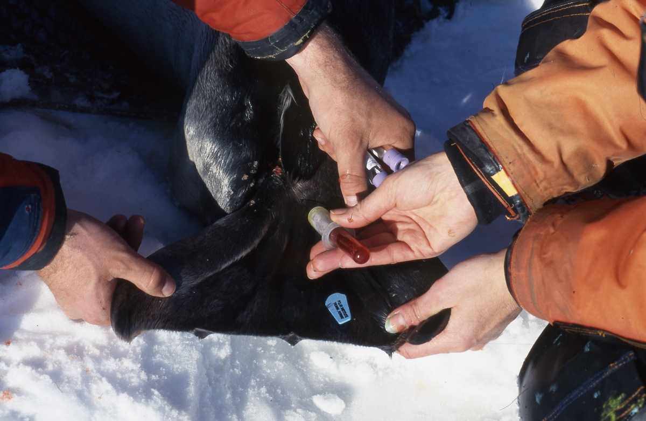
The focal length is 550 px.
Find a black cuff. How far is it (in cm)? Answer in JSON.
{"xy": [55, 228], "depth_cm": 55.3}
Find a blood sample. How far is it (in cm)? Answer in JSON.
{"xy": [337, 235], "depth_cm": 56.4}
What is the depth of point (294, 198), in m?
0.634
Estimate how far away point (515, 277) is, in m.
0.526
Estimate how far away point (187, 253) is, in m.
0.587
